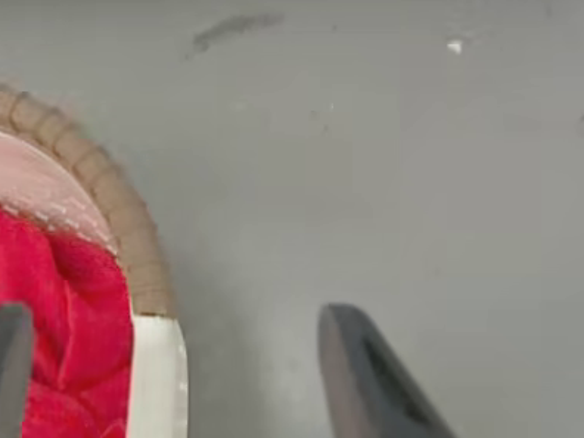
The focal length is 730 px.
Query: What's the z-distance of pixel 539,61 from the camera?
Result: ~34.3 cm
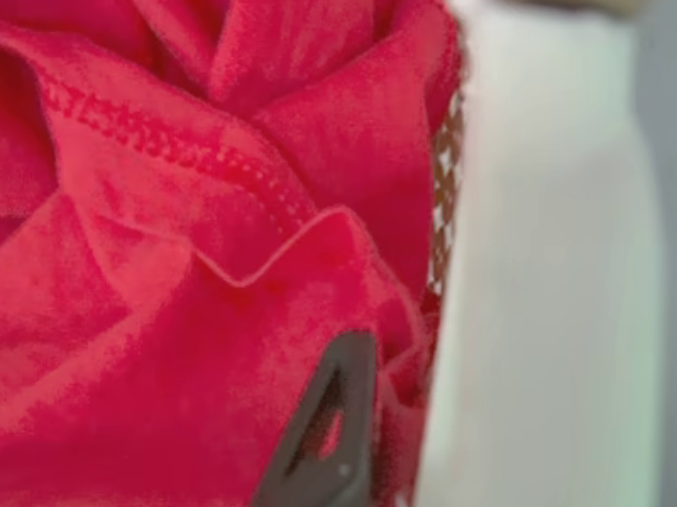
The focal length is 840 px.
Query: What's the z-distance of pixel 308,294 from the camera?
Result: ~15.4 cm
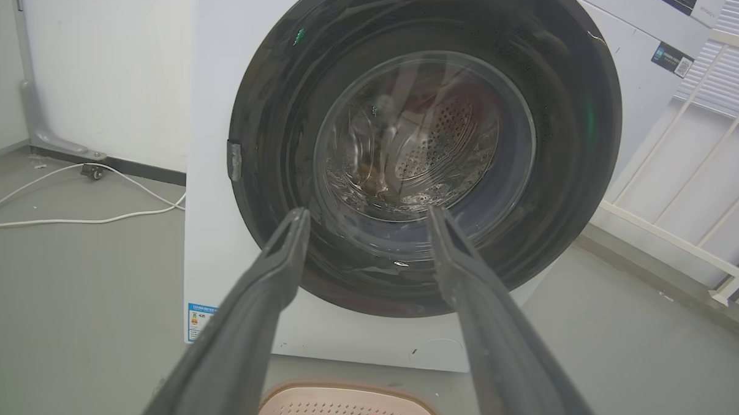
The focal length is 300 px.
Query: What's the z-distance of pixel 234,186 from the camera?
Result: ~37.3 cm
